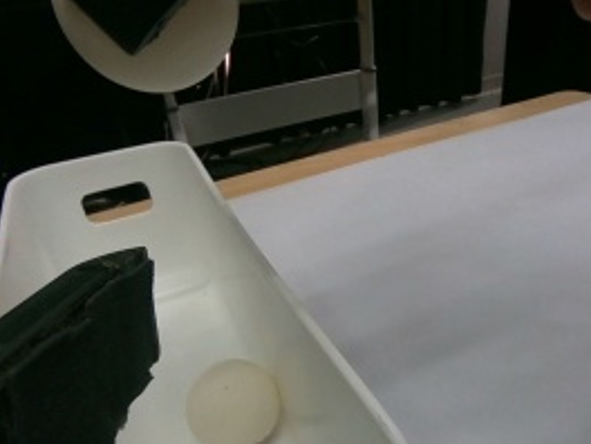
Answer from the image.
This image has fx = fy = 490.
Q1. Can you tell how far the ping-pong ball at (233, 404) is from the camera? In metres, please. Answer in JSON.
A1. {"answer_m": 0.207}

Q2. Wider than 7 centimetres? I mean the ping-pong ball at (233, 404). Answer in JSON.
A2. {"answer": false}

